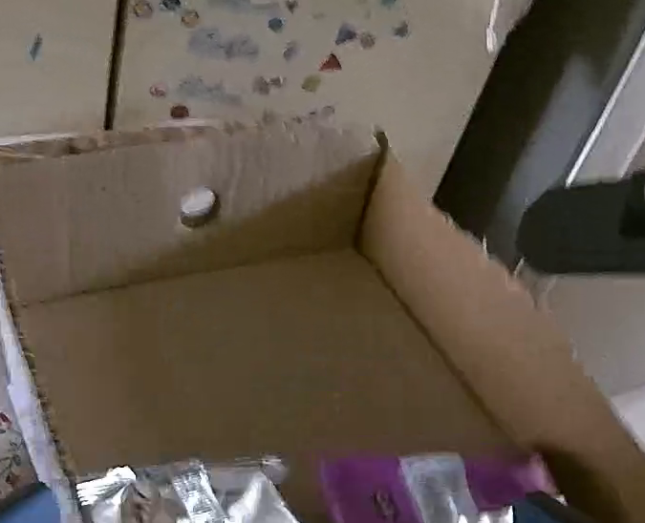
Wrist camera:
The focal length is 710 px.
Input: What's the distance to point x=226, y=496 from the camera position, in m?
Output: 0.205 meters
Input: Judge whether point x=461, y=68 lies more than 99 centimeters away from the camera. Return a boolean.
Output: false
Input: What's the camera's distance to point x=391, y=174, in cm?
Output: 33.4 centimeters
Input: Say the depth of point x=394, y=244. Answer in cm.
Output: 33.6 centimeters
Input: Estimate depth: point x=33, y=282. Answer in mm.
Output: 269 millimeters
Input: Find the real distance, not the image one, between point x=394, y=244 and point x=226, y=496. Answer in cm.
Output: 16.5 centimeters
